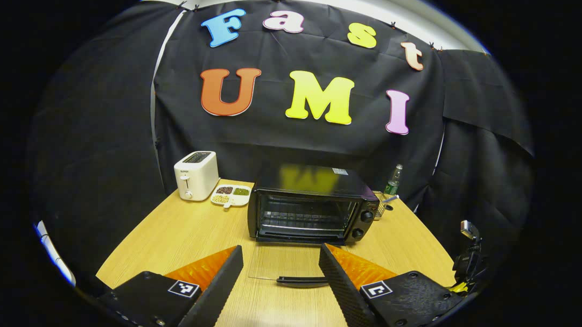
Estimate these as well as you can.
- depth of the spot at pixel (181, 92)
(Unit: inches) Number only.
= 25.3
- Estimate how far from the lens the spot at pixel (195, 232) is. (Unit: inches) Number only.
= 15.7
- How far apart, point to point, are the divided snack dish at (232, 194) and the white toaster at (196, 175)? (Unit: inches) Number only.
= 6.3
